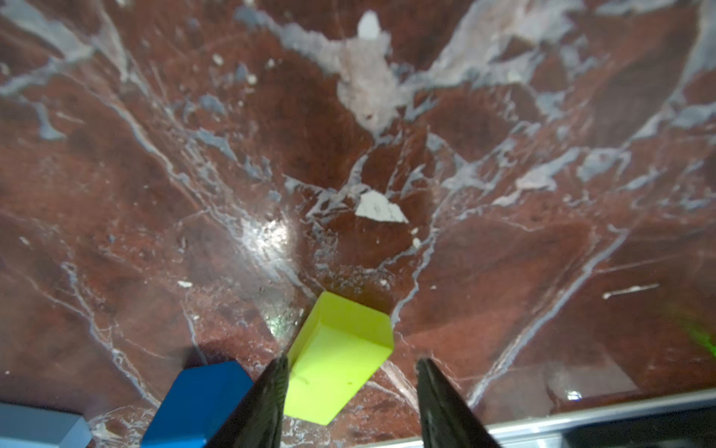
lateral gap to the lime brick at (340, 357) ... 0.2 inches left
